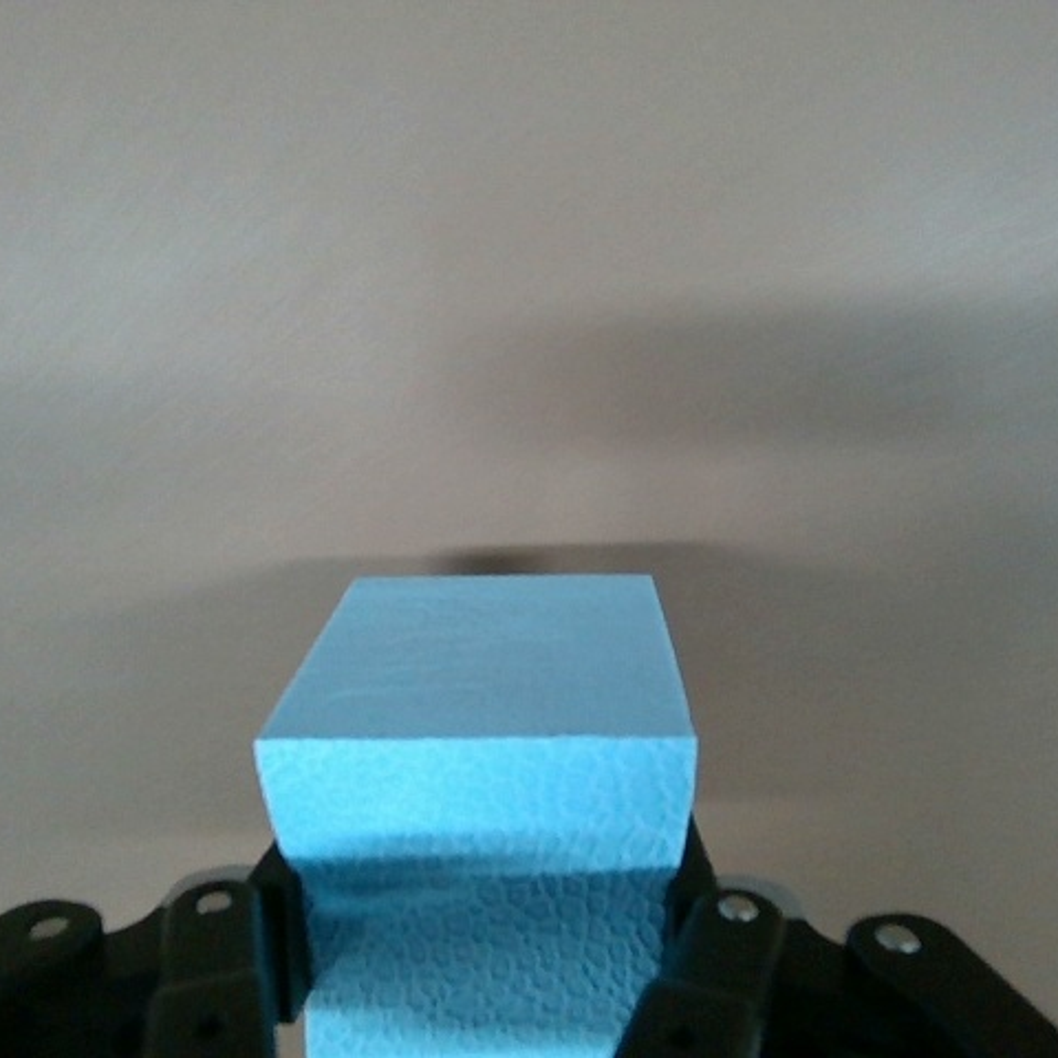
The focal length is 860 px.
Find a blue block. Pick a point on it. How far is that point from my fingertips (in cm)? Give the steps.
Where the fingertips would meet: at (497, 861), depth ≈ 16.4 cm
Blue block: at (479, 743), depth ≈ 12.0 cm
Ahead = object depth - fingertip depth = 12.0 - 16.4 = -4.4 cm
Right of the fingertips ≈ 0.0 cm
Down from the fingertips ≈ -3.3 cm
Distance = √(ahead² + right² + down²) = √((-4.4)² + 0.0² + (-3.3)²) = 5.5 cm
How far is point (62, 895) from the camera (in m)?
0.230
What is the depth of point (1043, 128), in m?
0.197
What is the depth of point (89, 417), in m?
0.205
